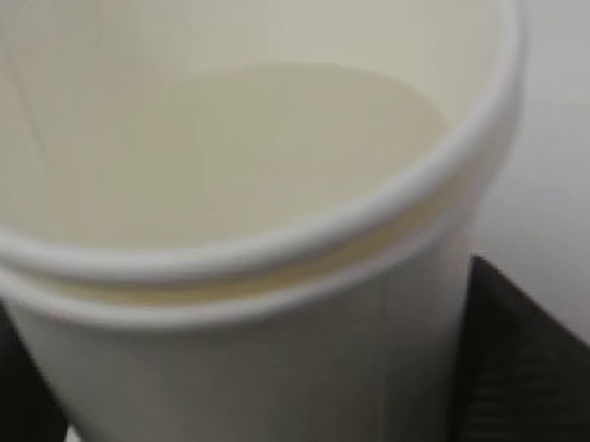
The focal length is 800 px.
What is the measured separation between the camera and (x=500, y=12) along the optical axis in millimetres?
90

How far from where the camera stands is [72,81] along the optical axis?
0.123 metres

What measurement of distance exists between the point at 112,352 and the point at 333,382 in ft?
0.076

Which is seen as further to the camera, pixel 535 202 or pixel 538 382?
pixel 535 202

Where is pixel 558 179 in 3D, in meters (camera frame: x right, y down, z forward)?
(0.064, -0.010, 0.201)

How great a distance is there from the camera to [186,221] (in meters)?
0.142

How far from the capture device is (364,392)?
0.298ft

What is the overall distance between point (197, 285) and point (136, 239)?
0.070 m

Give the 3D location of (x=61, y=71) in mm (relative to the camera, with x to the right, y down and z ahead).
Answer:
(-36, -23, 121)

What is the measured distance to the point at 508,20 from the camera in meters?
0.089

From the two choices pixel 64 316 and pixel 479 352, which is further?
pixel 479 352

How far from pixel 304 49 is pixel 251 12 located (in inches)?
0.41

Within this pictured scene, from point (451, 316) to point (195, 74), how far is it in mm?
61

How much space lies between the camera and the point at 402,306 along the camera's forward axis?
8.4 cm

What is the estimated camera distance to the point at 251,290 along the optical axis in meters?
0.073

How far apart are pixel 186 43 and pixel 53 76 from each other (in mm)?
23

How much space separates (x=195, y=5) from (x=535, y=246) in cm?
9.9

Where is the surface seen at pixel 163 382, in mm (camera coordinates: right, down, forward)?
(-13, 16, 81)

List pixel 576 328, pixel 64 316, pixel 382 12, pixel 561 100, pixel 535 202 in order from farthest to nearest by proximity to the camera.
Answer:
pixel 561 100, pixel 535 202, pixel 576 328, pixel 382 12, pixel 64 316

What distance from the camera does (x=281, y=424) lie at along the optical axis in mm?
89

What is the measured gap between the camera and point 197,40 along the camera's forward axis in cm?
13.0

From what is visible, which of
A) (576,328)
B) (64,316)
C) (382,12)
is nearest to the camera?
(64,316)

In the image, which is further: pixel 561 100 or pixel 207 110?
pixel 561 100
